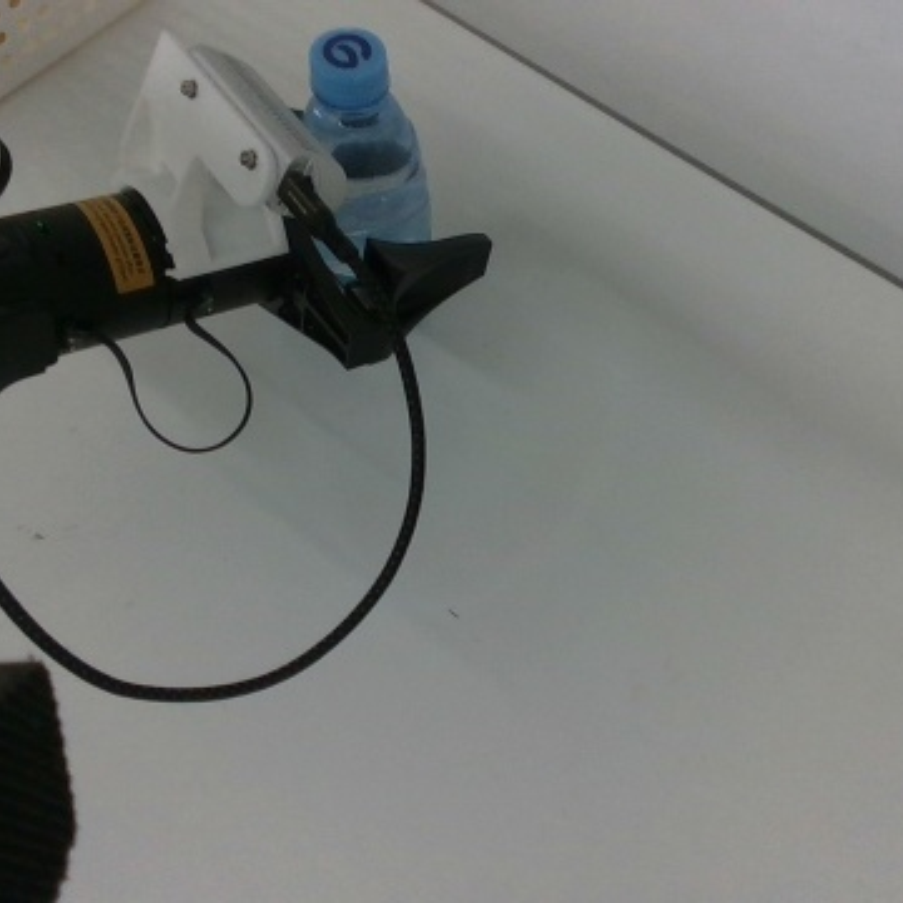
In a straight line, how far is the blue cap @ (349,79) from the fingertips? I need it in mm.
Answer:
My estimate: 370 millimetres.
